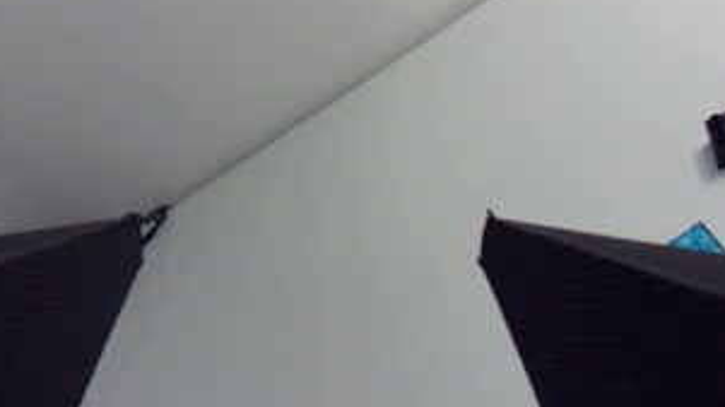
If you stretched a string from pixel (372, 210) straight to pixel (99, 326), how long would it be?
446mm

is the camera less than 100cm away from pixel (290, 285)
Yep

